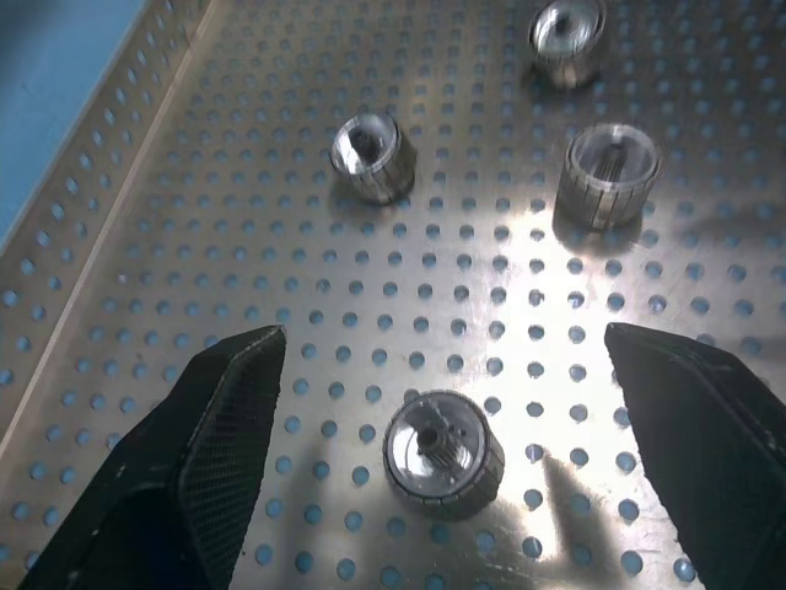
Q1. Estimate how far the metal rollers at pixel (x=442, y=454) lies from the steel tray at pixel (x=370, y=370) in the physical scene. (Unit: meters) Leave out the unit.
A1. 0.04

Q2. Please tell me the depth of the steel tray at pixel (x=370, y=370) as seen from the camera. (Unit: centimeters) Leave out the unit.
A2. 18

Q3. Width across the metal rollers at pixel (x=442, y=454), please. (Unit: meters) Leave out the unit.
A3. 0.04

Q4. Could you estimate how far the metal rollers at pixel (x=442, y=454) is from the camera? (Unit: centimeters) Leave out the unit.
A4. 16

